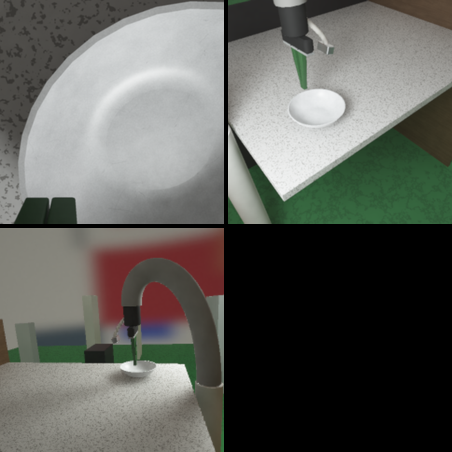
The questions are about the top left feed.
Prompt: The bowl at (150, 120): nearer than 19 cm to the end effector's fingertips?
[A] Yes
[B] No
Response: A

